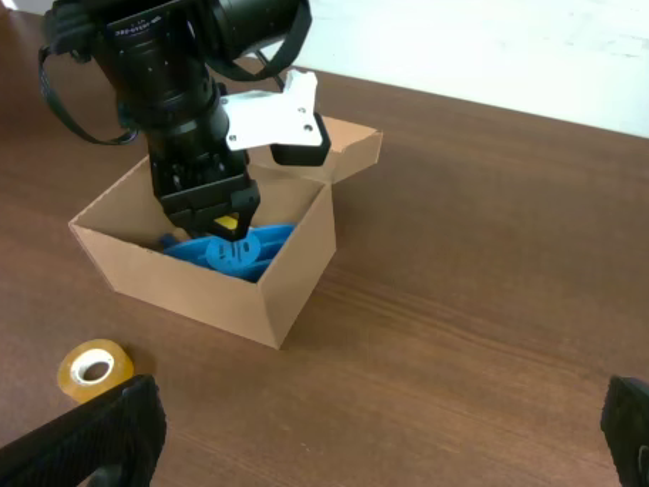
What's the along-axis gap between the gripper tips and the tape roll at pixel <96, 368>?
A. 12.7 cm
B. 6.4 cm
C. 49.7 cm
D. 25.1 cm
D
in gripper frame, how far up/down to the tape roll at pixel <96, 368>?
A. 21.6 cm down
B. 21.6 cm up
A
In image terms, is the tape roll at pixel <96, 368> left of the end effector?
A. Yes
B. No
A
